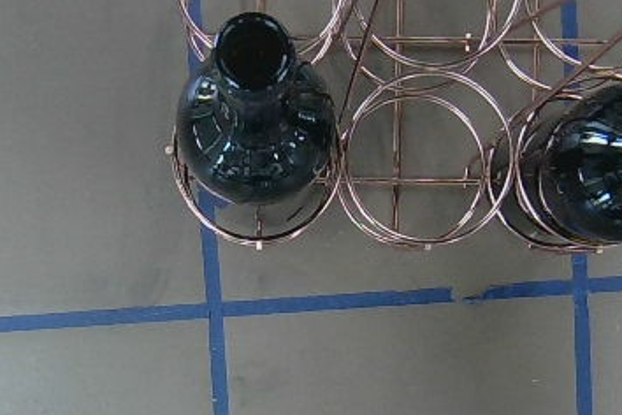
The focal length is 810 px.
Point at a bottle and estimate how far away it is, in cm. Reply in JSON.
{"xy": [253, 129], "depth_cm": 32.4}
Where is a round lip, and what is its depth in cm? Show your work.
Position in the image: (262, 23)
Endpoints: (235, 16), (270, 85)
Apparent size = sqrt((270 - 235)^2 + (85 - 16)^2) = 77 px
Actual size: about 2.5 cm
Depth = focal length * actual size / apparent size = 810 * 2.5 / 77 = 26.3 cm
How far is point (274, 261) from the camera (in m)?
0.526
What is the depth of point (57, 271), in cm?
52.4
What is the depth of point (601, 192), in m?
0.360
